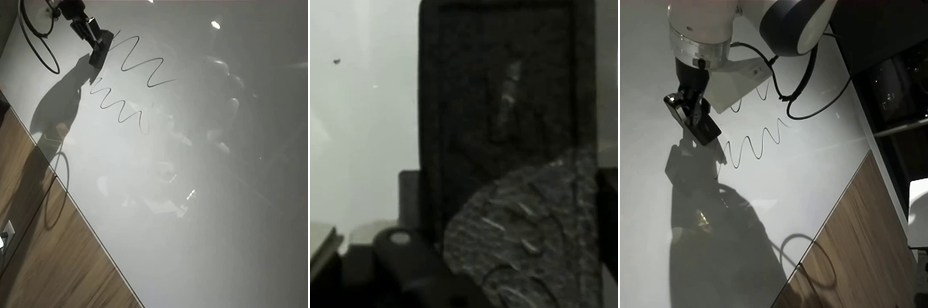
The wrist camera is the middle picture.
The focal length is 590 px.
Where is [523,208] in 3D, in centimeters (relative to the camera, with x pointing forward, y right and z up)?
(15.7, 1.5, -1.4)

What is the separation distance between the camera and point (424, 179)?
153mm

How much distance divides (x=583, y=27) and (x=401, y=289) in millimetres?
93

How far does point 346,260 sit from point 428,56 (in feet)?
0.213

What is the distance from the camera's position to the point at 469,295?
9.8 centimetres

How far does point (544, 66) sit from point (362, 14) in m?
0.080

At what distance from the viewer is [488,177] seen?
6.24 inches

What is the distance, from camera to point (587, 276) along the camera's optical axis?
15.6cm

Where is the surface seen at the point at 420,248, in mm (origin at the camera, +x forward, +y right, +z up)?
(119, -9, -19)

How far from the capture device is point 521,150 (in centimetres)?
15.9

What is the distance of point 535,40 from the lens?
16.3 cm

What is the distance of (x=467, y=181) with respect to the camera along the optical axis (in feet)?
0.520

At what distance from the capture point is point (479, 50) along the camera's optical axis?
16.2 centimetres

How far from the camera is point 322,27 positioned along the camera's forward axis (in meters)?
0.212

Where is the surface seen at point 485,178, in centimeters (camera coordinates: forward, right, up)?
(15.8, 0.5, -0.7)
